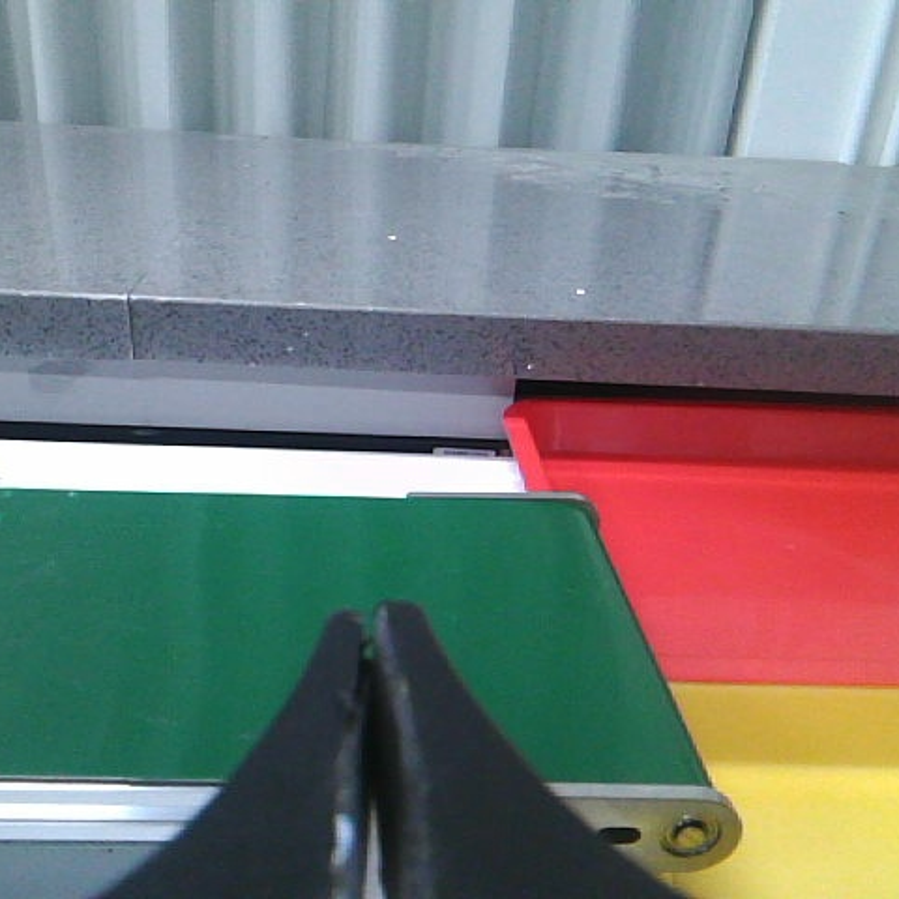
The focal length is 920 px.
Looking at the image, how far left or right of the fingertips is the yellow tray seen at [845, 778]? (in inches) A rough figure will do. Right: 7 inches.
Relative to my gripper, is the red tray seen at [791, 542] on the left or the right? Right.
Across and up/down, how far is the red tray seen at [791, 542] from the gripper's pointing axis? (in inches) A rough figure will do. Right: 9 inches, then down: 6 inches.
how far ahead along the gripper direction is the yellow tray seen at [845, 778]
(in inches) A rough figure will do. 7 inches.
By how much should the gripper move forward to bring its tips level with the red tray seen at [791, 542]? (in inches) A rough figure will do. 13 inches.
